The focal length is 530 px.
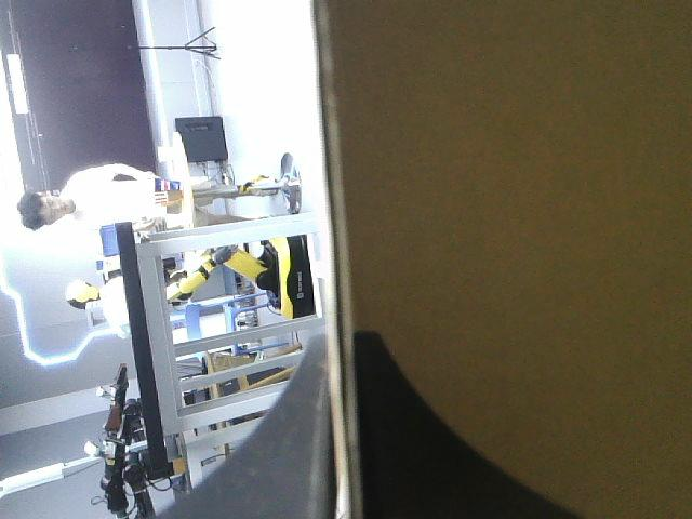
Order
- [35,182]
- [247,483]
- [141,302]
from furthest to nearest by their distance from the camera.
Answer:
[35,182] → [141,302] → [247,483]

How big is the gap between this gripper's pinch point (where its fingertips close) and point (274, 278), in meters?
3.174

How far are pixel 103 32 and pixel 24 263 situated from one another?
210.6 cm

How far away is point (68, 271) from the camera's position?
4606 mm

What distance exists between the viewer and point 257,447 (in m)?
0.075

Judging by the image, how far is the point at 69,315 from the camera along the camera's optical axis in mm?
4638

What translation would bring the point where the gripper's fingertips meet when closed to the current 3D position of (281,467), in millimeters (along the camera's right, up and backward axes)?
(-9, 1, 51)

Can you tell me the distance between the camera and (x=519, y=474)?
0.167m

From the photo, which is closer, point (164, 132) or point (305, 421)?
point (305, 421)

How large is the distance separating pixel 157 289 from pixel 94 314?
97.7 centimetres

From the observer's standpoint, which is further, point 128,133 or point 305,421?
point 128,133

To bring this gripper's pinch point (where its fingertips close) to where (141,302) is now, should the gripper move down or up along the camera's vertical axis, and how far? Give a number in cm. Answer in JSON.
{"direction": "down", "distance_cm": 16.2}

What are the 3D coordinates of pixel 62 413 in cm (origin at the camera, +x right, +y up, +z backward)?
(-242.3, -157.0, -468.7)

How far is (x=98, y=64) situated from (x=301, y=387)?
530.2 cm

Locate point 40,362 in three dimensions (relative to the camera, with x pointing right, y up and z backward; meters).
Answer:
(-2.578, -1.114, -4.628)

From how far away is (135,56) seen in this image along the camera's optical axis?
4.843 m

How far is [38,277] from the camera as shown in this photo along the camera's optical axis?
457.7 cm

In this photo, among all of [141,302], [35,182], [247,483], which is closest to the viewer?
[247,483]

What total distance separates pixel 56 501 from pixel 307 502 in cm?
443.4

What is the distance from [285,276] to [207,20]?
3.155 m

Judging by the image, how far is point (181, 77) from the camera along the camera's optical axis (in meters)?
5.035

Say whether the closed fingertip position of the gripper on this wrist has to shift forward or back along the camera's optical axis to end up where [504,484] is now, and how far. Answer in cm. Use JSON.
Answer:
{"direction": "back", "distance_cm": 5.6}

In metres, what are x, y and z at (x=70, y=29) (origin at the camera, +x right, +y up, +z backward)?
(-2.322, 1.745, -4.635)

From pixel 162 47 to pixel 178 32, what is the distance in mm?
231

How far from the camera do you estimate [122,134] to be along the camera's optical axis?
4765mm

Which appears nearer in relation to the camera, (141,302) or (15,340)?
(141,302)

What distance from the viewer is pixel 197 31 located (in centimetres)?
511.8
